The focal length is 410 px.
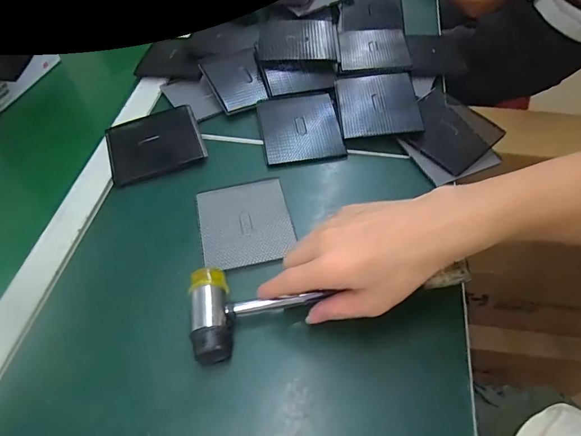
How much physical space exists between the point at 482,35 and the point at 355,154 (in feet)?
2.226

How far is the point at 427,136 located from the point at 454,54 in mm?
643

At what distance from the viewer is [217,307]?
360 millimetres

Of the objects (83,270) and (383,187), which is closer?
(83,270)

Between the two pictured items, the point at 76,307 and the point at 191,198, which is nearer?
the point at 76,307

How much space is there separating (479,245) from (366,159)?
8.23 inches

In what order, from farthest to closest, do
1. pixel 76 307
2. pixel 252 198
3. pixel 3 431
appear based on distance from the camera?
1. pixel 252 198
2. pixel 76 307
3. pixel 3 431

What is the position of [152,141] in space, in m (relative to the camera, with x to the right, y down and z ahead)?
(-0.172, -0.095, 0.509)

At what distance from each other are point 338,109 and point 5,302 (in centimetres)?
42.6

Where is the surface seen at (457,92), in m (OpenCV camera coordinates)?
(0.446, -0.335, 1.084)

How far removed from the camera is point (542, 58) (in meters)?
0.921

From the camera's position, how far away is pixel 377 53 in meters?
0.570

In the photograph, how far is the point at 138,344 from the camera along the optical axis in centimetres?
37.4

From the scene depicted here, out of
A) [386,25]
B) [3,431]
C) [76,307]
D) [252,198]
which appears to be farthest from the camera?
[386,25]

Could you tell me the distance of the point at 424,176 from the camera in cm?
47.2

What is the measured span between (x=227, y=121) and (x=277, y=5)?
0.811 ft

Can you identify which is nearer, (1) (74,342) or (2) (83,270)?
(1) (74,342)

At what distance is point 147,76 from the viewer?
23.21 inches

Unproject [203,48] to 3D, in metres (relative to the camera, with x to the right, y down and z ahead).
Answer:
(-0.127, -0.248, 0.595)

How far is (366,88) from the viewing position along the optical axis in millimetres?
533

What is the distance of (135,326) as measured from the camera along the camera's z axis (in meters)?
0.387

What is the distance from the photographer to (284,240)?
1.407 feet

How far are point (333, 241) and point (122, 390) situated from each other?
0.224 m
